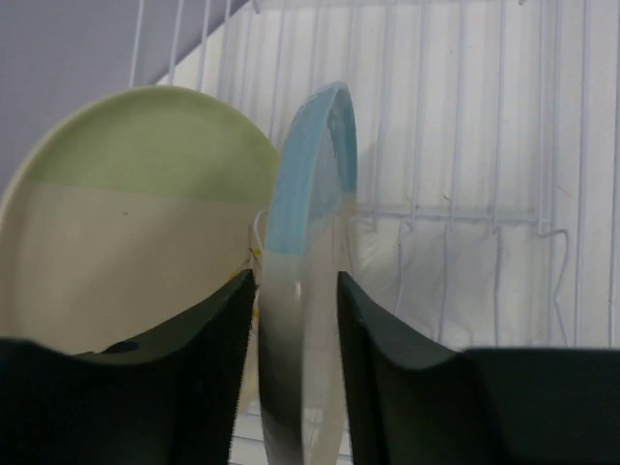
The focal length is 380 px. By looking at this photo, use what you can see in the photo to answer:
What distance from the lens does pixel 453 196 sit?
0.306 m

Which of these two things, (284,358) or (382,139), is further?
(382,139)

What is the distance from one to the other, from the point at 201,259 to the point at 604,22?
35.9cm

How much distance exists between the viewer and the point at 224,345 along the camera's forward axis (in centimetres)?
9.8

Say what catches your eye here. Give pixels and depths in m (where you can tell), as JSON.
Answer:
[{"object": "rack", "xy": [465, 194], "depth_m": 0.306}, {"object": "held plate", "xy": [310, 262]}]

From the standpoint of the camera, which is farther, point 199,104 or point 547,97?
point 547,97

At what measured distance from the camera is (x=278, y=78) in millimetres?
341

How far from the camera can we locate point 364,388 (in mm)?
71

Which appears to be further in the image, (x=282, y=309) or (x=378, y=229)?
(x=378, y=229)

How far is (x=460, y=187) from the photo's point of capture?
308 millimetres

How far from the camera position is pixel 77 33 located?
28.3cm

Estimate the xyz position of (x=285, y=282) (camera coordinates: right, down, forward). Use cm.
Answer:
(-0.8, 1.5, 12.3)

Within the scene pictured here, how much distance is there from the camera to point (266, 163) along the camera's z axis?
27.2cm

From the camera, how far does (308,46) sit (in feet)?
1.113

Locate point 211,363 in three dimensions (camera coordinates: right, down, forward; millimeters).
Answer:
(-22, 29, 86)

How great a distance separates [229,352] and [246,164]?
0.575 ft

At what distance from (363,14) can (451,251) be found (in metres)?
0.221

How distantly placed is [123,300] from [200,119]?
4.28 inches
